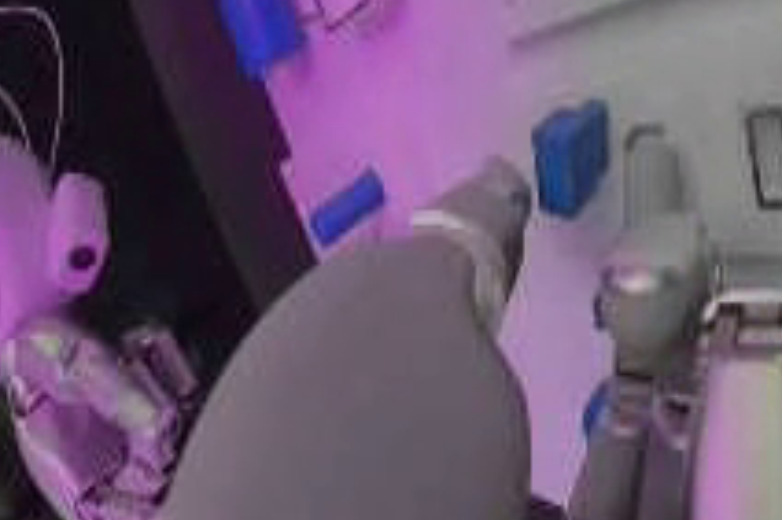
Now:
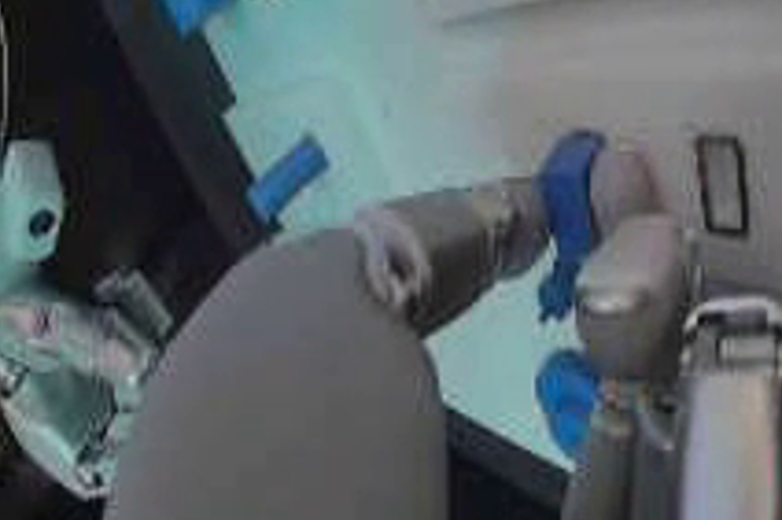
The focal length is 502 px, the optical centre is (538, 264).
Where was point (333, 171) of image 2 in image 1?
[390, 203]
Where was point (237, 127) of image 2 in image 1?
[291, 173]
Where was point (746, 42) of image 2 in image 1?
out of view
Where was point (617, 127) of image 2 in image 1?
[663, 122]
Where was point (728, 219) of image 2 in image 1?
[777, 192]
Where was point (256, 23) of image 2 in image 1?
[323, 66]
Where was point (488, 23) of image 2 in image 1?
[556, 39]
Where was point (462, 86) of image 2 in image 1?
[529, 102]
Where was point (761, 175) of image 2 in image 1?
out of view
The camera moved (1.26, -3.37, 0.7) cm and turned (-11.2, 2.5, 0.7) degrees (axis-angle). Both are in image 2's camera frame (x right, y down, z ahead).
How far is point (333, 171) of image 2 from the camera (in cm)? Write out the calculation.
In image 1: (390, 203)
Lens distortion: too large to triangulate
Depth by eye ≈ 23.2 cm
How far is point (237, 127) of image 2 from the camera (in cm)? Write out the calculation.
In image 1: (291, 173)
Lens distortion: too large to triangulate
Depth by eye ≈ 27.4 cm
